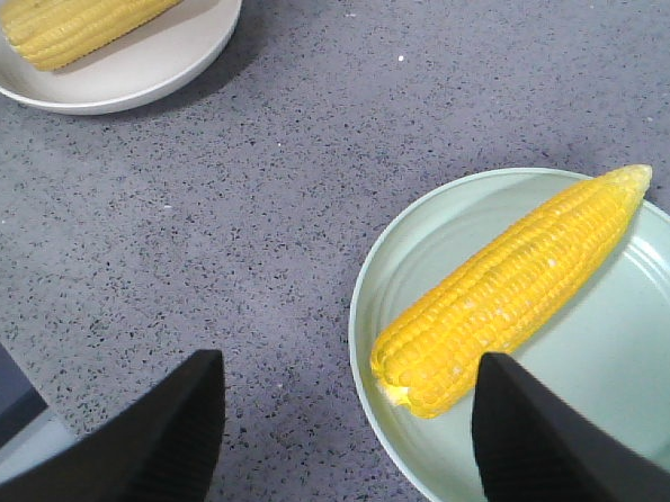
Q1. Which side border of the image, left or right, has more space between it and the white plate seen at 625,353?
A1. left

Q2. Hit the cob sideways toward the nearest side edge of the frame. Which way is that, left or right?
A2. right

